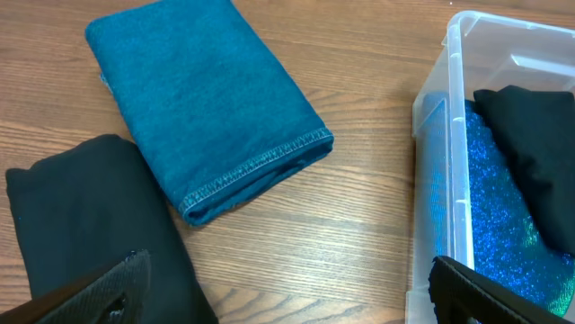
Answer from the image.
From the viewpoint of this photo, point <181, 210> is 29.0 centimetres away.
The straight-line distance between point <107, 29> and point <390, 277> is 44.3 centimetres.
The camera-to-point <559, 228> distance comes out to 29.6 centimetres.
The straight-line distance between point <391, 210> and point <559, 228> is 16.4 centimetres.
